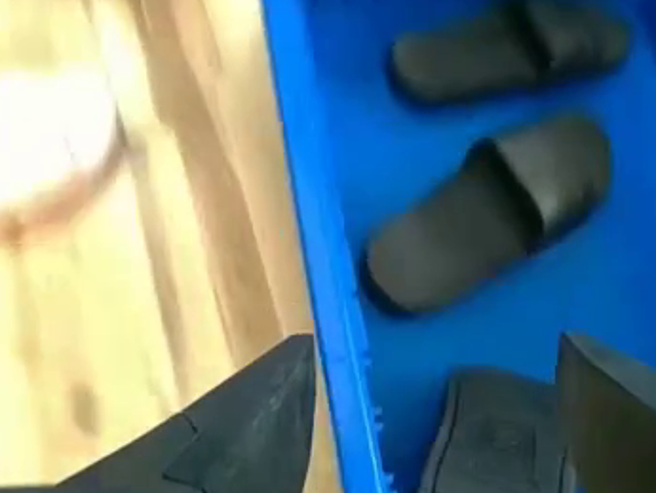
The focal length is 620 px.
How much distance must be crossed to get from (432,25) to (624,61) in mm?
208

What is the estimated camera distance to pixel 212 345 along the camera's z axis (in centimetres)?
49.9

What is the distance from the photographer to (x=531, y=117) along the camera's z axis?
24.06 inches

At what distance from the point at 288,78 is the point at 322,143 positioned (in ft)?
0.149

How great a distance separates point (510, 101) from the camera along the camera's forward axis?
615 millimetres

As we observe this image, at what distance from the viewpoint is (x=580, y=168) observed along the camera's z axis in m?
0.512

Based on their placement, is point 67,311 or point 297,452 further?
point 67,311

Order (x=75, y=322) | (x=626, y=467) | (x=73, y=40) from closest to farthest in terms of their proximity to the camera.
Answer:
(x=626, y=467), (x=75, y=322), (x=73, y=40)

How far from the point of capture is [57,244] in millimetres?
515

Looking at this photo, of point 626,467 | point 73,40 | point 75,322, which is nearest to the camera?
point 626,467

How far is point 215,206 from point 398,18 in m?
0.280

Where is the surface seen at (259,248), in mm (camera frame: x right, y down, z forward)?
(-57, 2, 535)

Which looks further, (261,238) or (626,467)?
(261,238)

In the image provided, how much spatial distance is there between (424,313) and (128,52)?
1.197ft

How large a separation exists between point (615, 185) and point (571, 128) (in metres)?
0.097

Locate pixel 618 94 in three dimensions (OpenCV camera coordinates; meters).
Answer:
(0.308, -0.161, 0.627)

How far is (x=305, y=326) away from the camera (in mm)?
513

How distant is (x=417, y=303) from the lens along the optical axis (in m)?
0.505

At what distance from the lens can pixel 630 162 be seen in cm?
59.9

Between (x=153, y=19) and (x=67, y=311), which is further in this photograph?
(x=153, y=19)

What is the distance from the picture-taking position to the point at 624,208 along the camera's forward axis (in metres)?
0.578

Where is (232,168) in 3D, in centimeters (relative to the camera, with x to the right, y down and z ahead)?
(-8.3, -6.9, 56.1)

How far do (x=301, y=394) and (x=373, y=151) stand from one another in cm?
50.0
